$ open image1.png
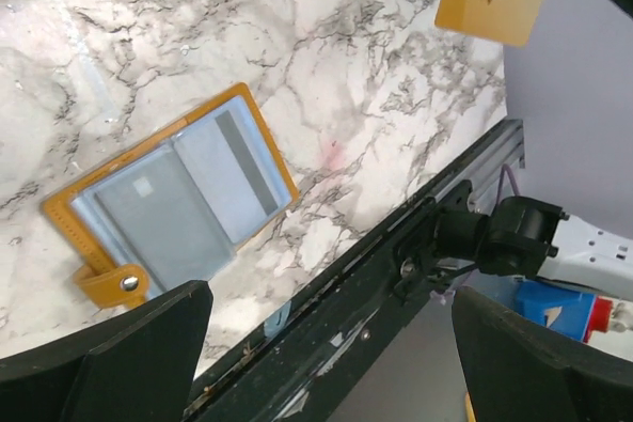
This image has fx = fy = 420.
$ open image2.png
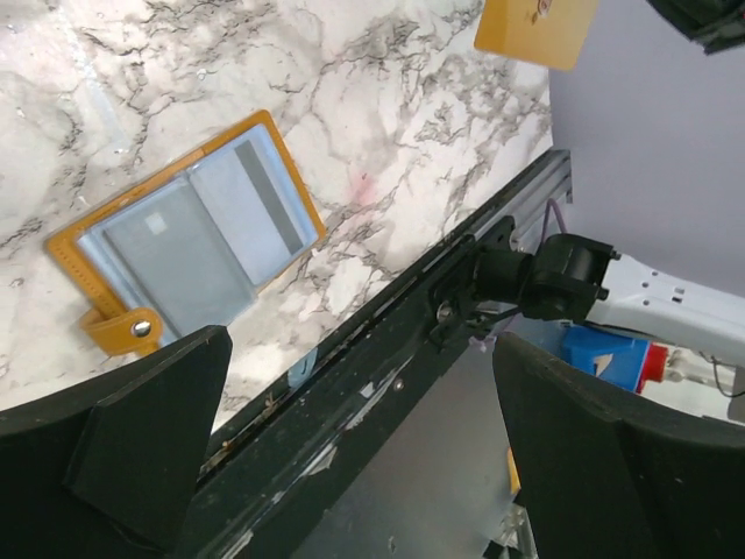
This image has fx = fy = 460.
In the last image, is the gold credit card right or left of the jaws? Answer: Right.
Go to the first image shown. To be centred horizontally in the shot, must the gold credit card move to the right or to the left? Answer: Left.
